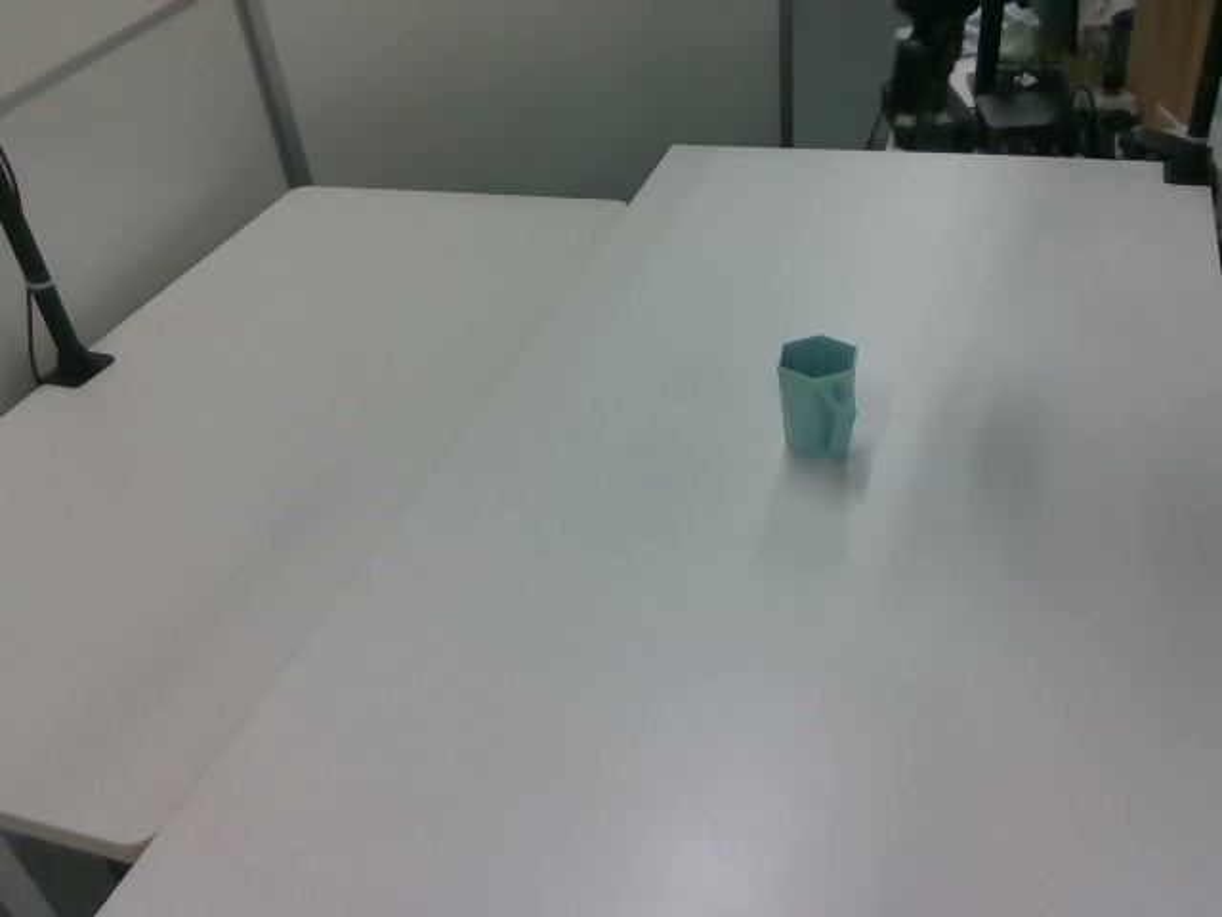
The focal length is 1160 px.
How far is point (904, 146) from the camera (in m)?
1.080
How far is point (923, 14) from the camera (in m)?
1.015
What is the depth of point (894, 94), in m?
1.032
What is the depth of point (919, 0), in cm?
101.1
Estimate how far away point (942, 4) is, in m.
1.006
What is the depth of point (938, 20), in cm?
101.4
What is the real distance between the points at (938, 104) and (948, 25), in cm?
9.5
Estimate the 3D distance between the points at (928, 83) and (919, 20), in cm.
5.5
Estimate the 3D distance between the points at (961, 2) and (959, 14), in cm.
1.0
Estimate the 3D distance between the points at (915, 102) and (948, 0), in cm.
8.6
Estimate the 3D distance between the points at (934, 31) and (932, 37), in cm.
0.5
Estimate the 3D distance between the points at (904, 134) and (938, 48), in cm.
7.8
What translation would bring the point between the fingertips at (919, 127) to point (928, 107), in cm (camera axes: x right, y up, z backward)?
1.7, 2.7, -2.9
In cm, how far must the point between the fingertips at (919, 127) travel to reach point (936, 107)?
4.3
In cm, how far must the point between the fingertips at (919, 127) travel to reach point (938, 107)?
4.4
